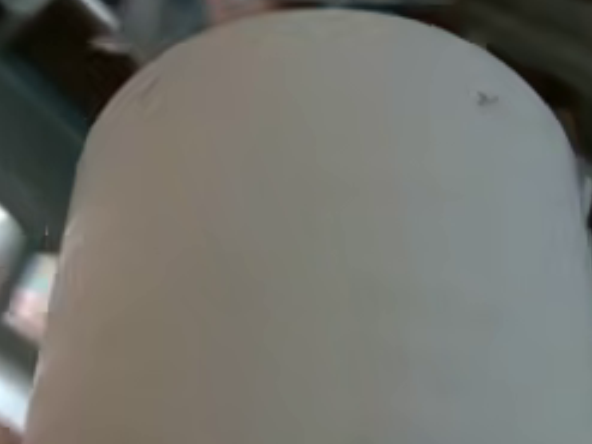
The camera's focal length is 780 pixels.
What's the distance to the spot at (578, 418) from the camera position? 7.8cm
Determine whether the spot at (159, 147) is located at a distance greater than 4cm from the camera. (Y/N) Y
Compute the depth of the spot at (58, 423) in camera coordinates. 7.8cm
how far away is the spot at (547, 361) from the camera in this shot 7.8cm
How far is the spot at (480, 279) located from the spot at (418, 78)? 2.4cm
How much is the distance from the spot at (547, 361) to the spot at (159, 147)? 4.7cm
